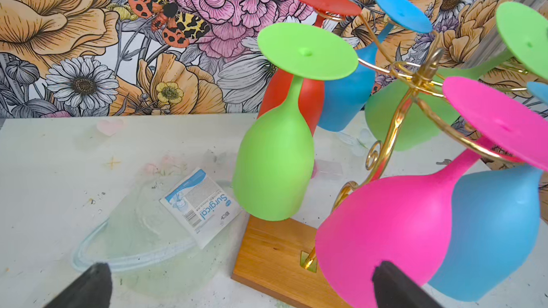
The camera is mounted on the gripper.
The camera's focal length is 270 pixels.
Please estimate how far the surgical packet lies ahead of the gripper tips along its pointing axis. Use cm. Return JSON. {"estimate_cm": 29.8}
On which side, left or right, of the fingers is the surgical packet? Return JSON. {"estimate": "left"}
